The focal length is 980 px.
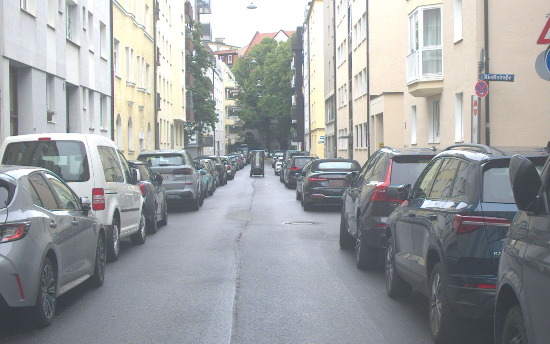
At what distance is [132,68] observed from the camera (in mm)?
44771

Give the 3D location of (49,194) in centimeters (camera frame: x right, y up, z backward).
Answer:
(-204, -24, -896)

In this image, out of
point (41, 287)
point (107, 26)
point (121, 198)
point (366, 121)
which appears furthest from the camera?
point (366, 121)

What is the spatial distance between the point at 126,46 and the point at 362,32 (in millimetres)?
16586

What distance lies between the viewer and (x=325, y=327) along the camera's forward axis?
8607 millimetres

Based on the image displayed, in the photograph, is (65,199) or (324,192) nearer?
(65,199)

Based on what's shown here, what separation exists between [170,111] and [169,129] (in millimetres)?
1686

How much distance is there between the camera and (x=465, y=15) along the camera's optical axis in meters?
27.7

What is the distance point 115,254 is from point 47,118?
16028 millimetres

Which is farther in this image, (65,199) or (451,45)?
(451,45)

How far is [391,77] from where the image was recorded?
155 ft

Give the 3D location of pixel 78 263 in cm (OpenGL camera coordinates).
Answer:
(-195, -94, -981)

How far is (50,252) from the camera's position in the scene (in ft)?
27.7

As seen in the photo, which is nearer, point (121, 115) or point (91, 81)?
point (91, 81)

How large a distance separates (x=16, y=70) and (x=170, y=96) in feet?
128

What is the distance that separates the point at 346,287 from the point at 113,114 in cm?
2916

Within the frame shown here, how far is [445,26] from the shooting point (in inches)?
1183

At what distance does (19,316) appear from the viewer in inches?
324

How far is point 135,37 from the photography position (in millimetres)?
46178

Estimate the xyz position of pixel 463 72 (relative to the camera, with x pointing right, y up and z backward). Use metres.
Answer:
(5.39, 2.68, -27.71)

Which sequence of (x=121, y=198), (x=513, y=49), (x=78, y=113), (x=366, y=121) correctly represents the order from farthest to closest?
(x=366, y=121) → (x=78, y=113) → (x=513, y=49) → (x=121, y=198)

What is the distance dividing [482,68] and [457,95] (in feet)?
11.1

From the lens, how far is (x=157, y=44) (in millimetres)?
54909
